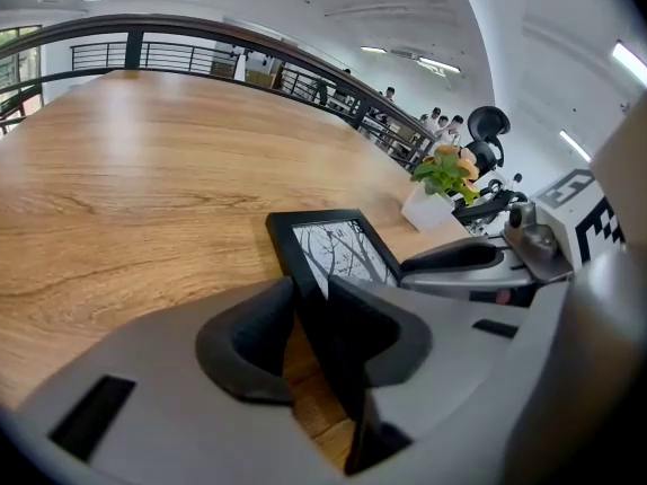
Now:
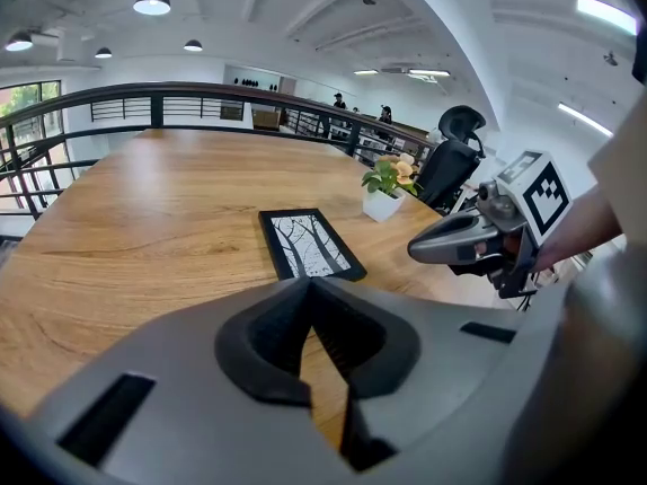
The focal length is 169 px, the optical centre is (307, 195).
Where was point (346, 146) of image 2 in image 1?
[350, 120]
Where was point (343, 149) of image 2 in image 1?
[348, 123]
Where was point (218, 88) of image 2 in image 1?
[213, 26]
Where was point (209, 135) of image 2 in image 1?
[195, 81]
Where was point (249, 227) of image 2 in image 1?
[249, 246]
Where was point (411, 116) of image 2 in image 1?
[411, 104]
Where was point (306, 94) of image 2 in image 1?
hidden
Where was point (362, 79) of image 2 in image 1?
[368, 56]
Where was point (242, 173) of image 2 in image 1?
[234, 133]
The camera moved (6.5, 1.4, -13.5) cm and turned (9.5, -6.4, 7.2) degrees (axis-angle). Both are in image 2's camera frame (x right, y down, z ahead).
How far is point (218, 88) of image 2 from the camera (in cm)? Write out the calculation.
Same point in image 1: (213, 26)
Lens distortion: too large to triangulate
Estimated depth ~ 71.4 cm
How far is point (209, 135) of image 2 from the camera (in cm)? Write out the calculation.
Same point in image 1: (195, 81)
Lens distortion: too large to triangulate
Estimated depth ~ 63.9 cm
